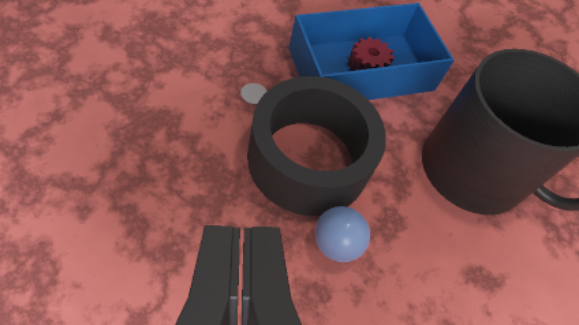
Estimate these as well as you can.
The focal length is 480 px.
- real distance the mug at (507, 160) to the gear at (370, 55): 6.4 in
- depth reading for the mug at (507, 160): 13.4 in
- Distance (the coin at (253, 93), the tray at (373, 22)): 5.6 in
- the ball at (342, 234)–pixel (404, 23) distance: 10.0 in
